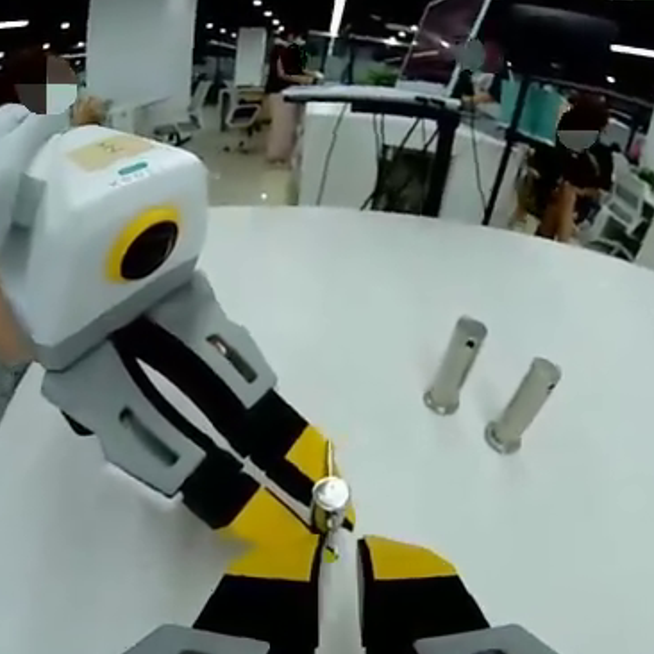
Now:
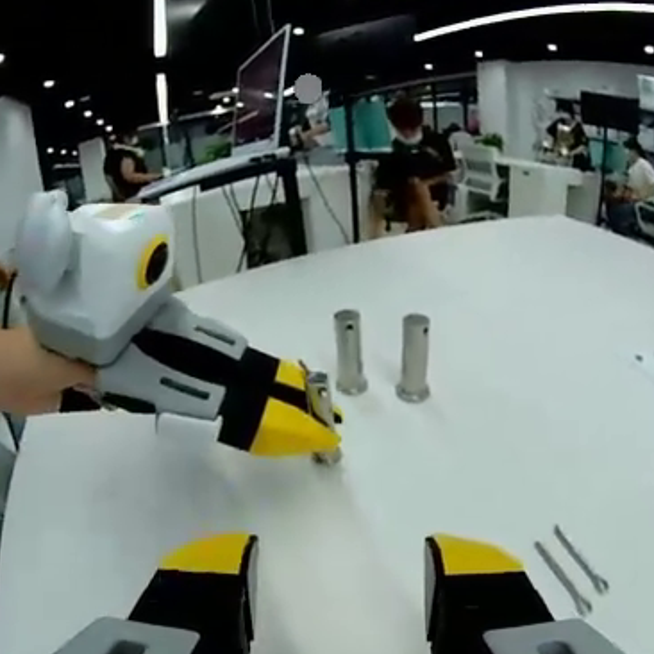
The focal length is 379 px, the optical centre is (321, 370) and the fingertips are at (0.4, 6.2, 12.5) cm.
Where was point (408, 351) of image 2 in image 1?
[521, 395]
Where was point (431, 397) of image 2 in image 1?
[517, 453]
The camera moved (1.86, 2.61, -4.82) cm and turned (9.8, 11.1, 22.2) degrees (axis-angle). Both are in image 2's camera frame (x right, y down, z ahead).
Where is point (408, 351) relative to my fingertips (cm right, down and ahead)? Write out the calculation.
Match in image 1: (521, 395)
Lens distortion: too large to triangulate
Depth: about 26.5 cm
Right of the camera = (x - centre x) * depth / focal length = (408 - 321) * 26.5 / 379 = 6.1 cm
Down from the camera = (y - centre y) * depth / focal length = (351 - 370) * 26.5 / 379 = -1.3 cm
Offset = (right, down, depth) - fingertips = (6.1, -1.3, 26.5) - (0.4, 6.2, 12.5) = (5.7, -7.5, 14.0) cm
Is that point where the fingertips would close? no
